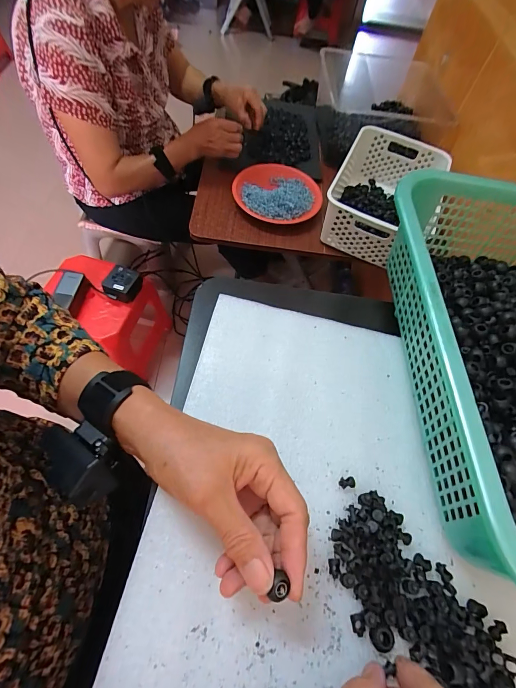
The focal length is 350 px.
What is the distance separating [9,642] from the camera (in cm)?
25.0

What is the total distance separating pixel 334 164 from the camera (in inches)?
35.48

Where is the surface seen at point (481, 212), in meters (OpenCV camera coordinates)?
(0.255, -0.150, 0.394)

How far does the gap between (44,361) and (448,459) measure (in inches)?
13.09

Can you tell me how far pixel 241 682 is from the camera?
0.220m

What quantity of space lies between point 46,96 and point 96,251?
0.564m

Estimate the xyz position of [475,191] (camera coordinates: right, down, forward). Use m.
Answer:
(0.242, -0.169, 0.385)

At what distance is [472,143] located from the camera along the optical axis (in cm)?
93.4

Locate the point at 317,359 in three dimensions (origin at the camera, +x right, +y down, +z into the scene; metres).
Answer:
(0.060, 0.015, 0.345)

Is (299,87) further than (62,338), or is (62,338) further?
(299,87)

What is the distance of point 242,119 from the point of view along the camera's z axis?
0.857m

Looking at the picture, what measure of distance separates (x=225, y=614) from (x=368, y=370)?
0.771ft

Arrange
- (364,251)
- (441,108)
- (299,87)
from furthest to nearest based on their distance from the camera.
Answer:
(299,87)
(441,108)
(364,251)

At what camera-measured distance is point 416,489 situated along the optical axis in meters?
0.294

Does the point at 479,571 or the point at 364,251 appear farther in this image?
the point at 364,251

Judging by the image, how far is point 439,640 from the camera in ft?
0.780

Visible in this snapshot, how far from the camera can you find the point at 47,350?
290mm

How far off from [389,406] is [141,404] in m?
0.226

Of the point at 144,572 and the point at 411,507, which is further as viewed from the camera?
the point at 411,507

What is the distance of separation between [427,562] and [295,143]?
94.0 centimetres

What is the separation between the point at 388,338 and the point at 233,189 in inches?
22.20

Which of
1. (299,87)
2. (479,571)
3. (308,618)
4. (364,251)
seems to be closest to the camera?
(308,618)

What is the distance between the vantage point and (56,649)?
291 millimetres
